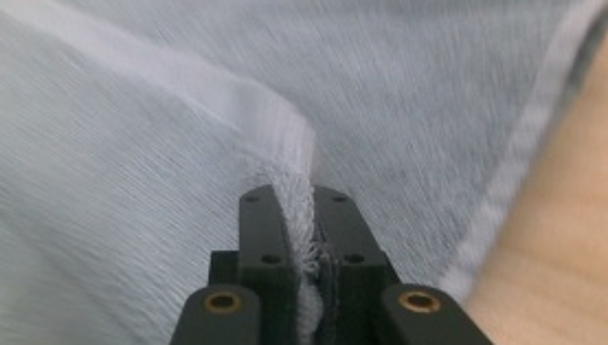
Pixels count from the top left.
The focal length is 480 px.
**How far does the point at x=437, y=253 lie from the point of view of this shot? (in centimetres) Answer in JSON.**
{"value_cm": 11.7}

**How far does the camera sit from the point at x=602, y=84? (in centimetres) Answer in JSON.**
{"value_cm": 16.8}

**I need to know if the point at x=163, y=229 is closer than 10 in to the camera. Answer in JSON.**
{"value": true}

